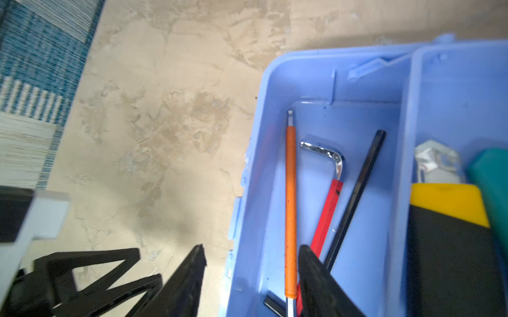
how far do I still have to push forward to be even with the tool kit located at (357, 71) Roughly 87 mm
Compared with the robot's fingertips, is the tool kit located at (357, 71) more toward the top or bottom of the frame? Top
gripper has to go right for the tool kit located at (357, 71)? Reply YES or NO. YES
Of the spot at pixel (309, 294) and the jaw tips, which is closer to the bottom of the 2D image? The spot at pixel (309, 294)
